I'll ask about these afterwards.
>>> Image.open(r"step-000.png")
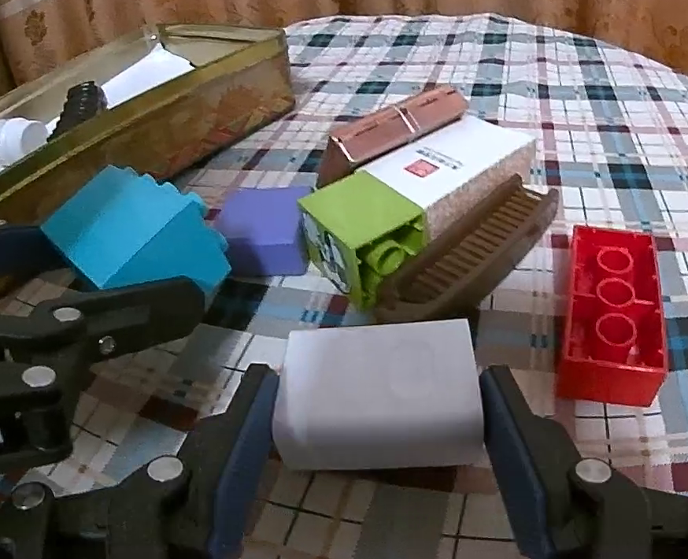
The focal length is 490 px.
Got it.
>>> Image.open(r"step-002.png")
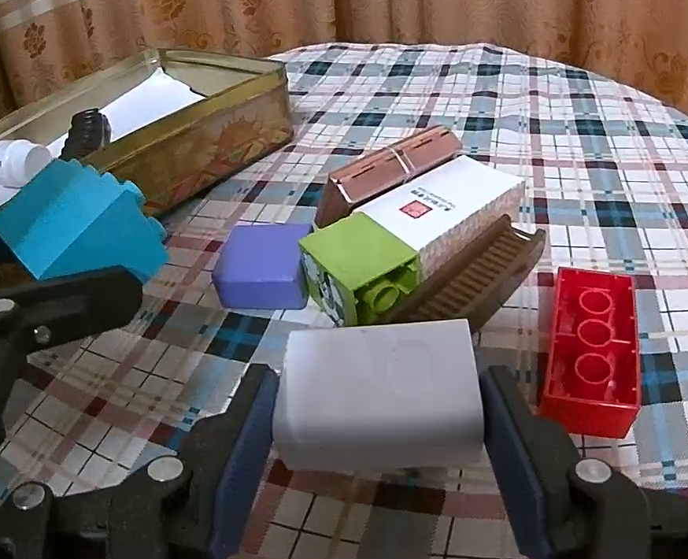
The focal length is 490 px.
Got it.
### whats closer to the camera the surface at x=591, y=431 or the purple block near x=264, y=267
surface at x=591, y=431

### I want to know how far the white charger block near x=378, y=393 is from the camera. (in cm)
11.5

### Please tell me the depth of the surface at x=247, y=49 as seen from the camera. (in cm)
67.8

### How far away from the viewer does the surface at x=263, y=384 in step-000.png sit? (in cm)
11.1

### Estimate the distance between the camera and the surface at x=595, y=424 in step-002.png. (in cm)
13.2

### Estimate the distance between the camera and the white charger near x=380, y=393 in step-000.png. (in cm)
11.4

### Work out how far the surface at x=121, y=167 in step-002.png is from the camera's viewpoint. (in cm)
23.3

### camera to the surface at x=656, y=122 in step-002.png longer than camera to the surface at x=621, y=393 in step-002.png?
Yes

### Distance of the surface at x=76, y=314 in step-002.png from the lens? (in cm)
11.6

